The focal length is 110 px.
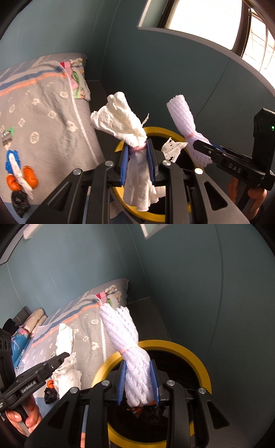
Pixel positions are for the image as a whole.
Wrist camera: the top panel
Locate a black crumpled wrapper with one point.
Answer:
(20,202)

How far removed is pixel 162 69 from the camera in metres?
0.490

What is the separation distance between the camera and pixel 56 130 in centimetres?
27.6

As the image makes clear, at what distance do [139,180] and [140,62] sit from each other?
69.0 centimetres

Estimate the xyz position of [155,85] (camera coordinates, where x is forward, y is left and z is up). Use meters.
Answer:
(0.552, -0.098, 0.172)

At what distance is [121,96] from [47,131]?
0.325 m

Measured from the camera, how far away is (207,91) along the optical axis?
314mm

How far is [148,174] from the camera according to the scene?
0.322 feet

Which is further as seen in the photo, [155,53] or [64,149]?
[155,53]

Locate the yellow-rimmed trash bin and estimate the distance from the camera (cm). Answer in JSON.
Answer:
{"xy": [160, 132], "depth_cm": 32.5}

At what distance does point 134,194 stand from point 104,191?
0.235 ft

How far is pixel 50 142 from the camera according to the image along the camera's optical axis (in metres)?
0.239

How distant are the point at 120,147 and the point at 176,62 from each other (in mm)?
416

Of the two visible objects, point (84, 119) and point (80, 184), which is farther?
point (84, 119)

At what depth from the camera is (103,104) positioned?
1190 millimetres

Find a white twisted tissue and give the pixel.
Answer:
(17, 170)

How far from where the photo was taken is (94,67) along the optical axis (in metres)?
1.396

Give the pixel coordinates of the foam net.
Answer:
[182, 112]

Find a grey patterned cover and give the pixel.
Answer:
[43, 107]

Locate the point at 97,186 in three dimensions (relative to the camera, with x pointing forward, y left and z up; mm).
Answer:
(51, 25, -42)

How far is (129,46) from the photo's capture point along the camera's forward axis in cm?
72.1

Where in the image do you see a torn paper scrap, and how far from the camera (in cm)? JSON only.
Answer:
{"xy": [172, 149], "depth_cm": 12.0}
